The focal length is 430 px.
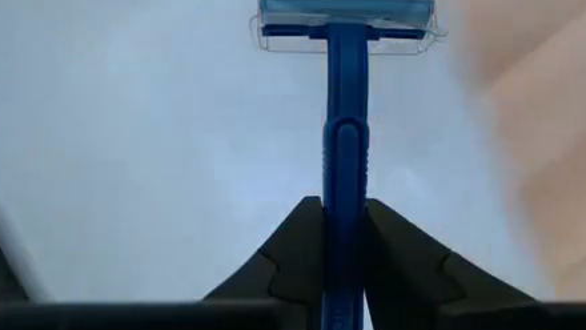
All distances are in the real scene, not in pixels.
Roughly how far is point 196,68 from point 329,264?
0.125 m

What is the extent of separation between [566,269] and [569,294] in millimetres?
14

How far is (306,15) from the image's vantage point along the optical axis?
94 mm

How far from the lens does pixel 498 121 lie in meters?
0.188

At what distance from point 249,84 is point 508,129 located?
0.116 metres

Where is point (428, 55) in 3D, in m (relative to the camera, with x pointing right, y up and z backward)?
(0.058, 0.047, -0.181)

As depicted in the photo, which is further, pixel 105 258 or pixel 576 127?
pixel 105 258

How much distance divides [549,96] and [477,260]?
8.2 centimetres

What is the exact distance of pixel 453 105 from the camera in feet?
0.611

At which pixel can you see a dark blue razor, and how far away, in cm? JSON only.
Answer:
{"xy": [348, 103], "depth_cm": 9.2}

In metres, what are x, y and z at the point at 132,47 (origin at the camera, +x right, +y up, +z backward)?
(-0.069, 0.051, -0.186)

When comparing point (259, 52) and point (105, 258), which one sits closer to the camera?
point (259, 52)

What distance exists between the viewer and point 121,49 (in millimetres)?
187

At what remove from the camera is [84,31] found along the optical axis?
0.186 metres

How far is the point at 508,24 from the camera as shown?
0.581ft

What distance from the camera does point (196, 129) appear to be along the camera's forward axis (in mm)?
194

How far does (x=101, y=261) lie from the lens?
0.213 m
